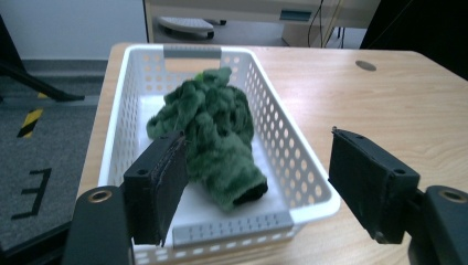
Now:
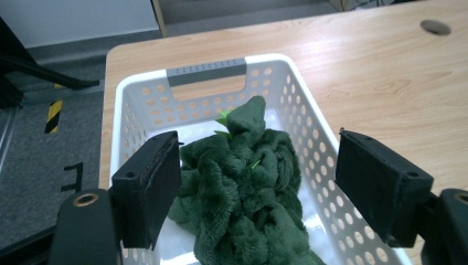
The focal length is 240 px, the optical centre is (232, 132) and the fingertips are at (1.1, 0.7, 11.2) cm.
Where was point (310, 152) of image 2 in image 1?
[265, 119]
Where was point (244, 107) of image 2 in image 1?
[216, 70]
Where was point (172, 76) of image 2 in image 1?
[167, 50]
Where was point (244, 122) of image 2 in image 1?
[214, 73]
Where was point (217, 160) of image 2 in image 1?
[195, 92]
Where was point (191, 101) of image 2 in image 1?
[177, 74]
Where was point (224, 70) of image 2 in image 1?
[205, 53]
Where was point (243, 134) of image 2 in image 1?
[213, 79]
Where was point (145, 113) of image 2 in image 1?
[141, 77]
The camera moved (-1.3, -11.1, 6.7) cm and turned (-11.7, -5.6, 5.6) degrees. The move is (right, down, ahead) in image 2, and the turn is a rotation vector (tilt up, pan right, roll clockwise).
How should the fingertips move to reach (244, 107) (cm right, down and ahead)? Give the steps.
Same point in image 1: (216, 70)
Lens distortion: small
With the camera's turn undone = (216, 70) rotated by (11.7, 5.6, -5.6) degrees = (230, 15)
Parallax in y = 15 - 107 = -92 px
Pixels from centre = 15 - 132 = -117 px
Depth = (focal length · move down - pixels from centre · move ahead) / parallax = (240 · (-11.1) - (-117) · 6.7) / (-92) = (-2664 - (-783.9)) / (-92) = -1880.1 / (-92) = 20.4 cm
Right of the camera = (x - centre x) · depth / focal length = (244 - 232) · 20.4 / 240 = 1.0 cm
Down from the camera = (y - centre y) · depth / focal length = (107 - 132) · 20.4 / 240 = -2.1 cm
Offset = (right, down, depth) - fingertips = (1.0, -2.1, 20.4) - (1.1, 0.7, 11.2) = (-0.1, -2.8, 9.2) cm
Between the fingers? no
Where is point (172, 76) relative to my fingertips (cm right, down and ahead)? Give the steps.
Same point in image 1: (167, 50)
Lens distortion: small
With the camera's turn undone = (167, 50) rotated by (11.7, 5.6, -5.6) degrees = (176, 0)
Parallax in y = 0 - 76 = -76 px
Pixels from centre = 0 - 132 = -132 px
Depth = (focal length · move down - pixels from centre · move ahead) / parallax = (240 · (-11.1) - (-132) · 6.7) / (-76) = (-2664 - (-884.4)) / (-76) = -1779.6 / (-76) = 23.4 cm
Right of the camera = (x - centre x) · depth / focal length = (172 - 232) · 23.4 / 240 = -5.8 cm
Down from the camera = (y - centre y) · depth / focal length = (76 - 132) · 23.4 / 240 = -5.5 cm
Offset = (right, down, depth) - fingertips = (-5.8, -5.5, 23.4) - (1.1, 0.7, 11.2) = (-6.9, -6.2, 12.2) cm
Between the fingers? no
